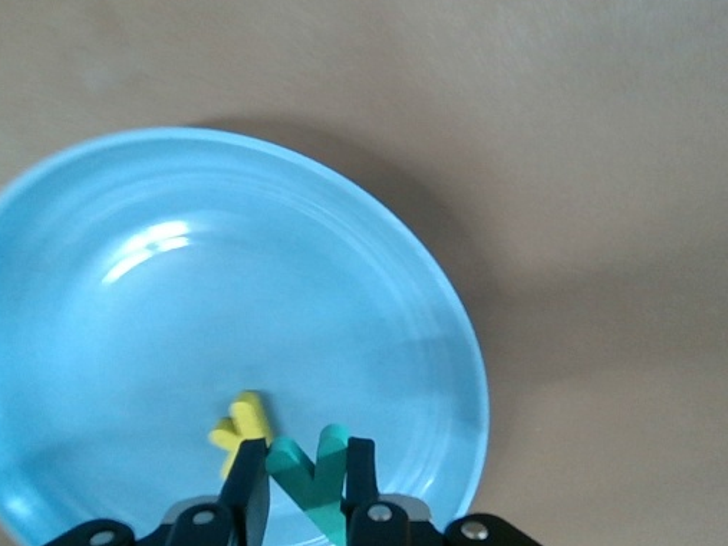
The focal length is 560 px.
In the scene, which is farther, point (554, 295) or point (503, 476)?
point (503, 476)

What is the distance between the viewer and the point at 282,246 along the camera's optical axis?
19.1 cm

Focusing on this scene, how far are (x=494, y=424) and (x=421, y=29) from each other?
0.14 metres

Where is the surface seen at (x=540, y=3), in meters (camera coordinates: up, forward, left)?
(0.083, 0.171, -0.054)

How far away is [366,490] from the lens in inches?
5.18

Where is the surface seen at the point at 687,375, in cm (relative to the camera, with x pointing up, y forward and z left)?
(-3.7, 20.2, -11.5)

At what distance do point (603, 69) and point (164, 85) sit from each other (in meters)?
0.14

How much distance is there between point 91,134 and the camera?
19.2 centimetres

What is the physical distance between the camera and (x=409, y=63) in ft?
0.58

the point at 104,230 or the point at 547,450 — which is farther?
the point at 547,450

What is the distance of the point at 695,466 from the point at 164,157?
22.1cm

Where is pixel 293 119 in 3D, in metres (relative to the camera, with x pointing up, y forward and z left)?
(0.052, 0.186, 0.024)

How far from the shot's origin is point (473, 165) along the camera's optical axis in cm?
18.6

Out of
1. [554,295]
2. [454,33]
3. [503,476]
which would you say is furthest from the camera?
[503,476]

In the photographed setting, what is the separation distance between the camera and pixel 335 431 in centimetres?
15.5

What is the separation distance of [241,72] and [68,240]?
0.281 ft

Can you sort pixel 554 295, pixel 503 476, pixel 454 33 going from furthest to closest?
1. pixel 503 476
2. pixel 554 295
3. pixel 454 33

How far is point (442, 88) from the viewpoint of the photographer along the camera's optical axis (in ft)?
0.59

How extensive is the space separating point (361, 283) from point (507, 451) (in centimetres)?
8.9

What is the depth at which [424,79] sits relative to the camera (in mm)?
179

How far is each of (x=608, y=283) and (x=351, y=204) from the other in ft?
0.31

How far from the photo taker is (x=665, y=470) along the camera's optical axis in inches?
8.41

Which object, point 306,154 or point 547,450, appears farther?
point 547,450
